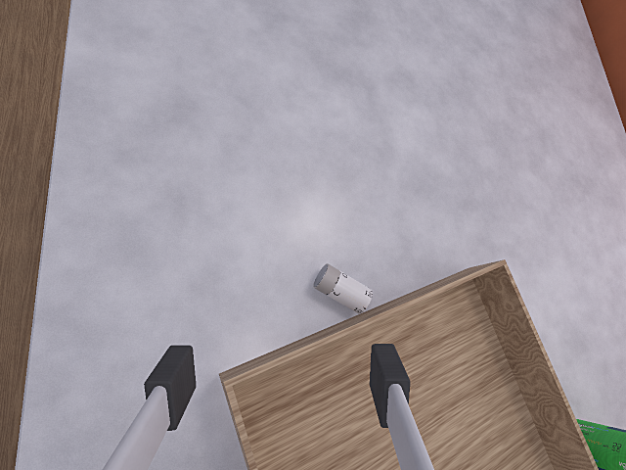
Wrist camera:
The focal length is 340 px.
What's the camera depth reading for the battery at (342, 289)? -> I'd estimate 30.6 centimetres.
What's the camera's distance to pixel (12, 9)? -> The depth is 113.1 centimetres.
In this picture, how far from the camera is the tray at (456, 387)? -> 34.2 centimetres, roughly.
What is the direct line distance between the tray at (456, 387) and pixel (22, 248)? -> It comes to 116.5 centimetres.
Distance of pixel (297, 109) from the lens? -> The depth is 37.1 centimetres.
Is pixel (352, 306) nearer the camera than pixel (22, 248), or is it the reverse? -> Pixel (352, 306) is closest.
Estimate the distance between the camera and pixel (40, 279). -> I'd say 25.6 centimetres.
